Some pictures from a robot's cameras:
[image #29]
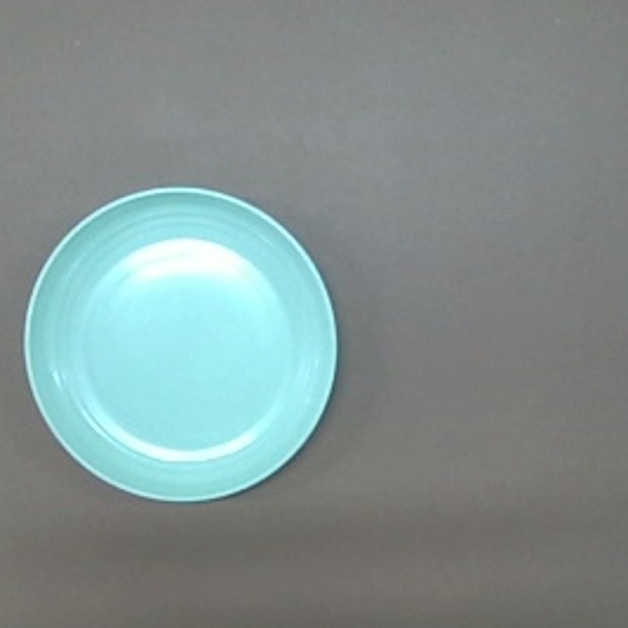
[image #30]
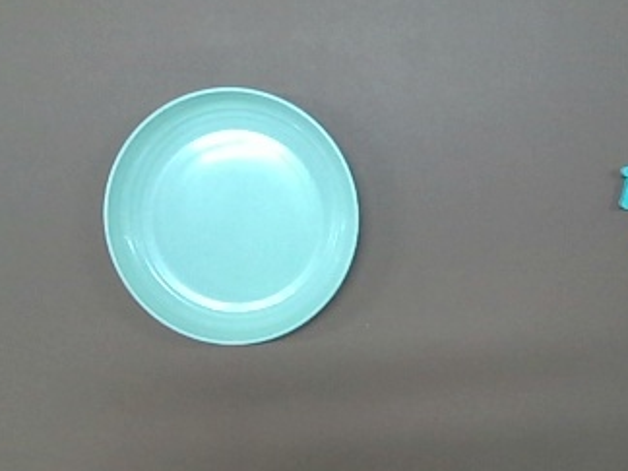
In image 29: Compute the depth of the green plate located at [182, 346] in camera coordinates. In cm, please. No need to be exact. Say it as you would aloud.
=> Fifty-nine centimetres
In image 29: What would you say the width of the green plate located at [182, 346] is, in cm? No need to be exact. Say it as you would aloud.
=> Twenty centimetres
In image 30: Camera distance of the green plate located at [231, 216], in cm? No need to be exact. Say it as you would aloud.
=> Sixty centimetres
